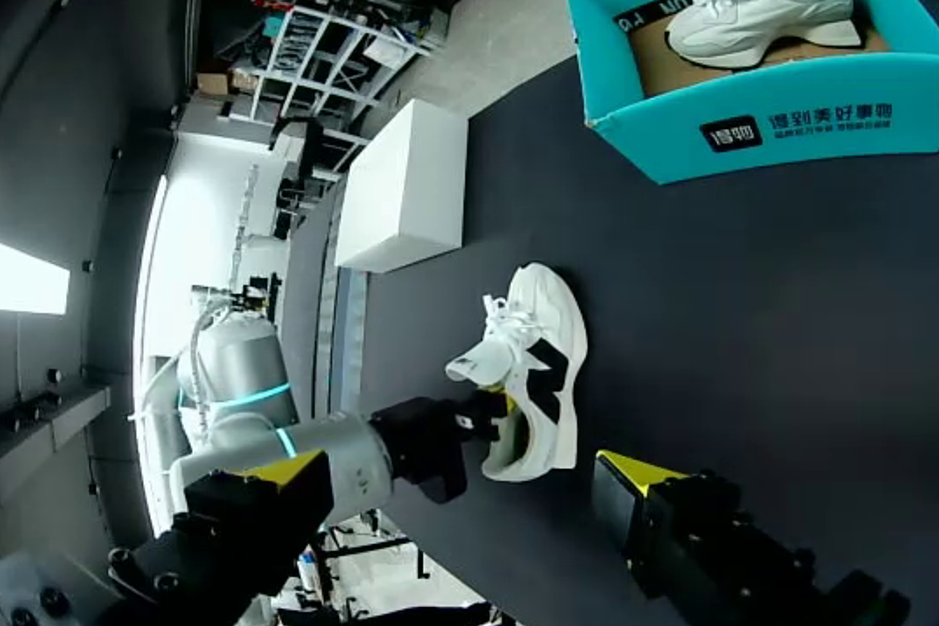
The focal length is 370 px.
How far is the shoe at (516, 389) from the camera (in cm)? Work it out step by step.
Real span ~ 27.1 cm
Endpoints: (516, 271), (516, 479)
Span in the image = 479 - 271 = 208 px
Depth = focal length * real span / span in the image = 370 * 27.1 / 208 = 48.2 cm
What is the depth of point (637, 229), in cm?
41.1
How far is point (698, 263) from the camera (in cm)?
34.3
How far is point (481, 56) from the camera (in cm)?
208.5
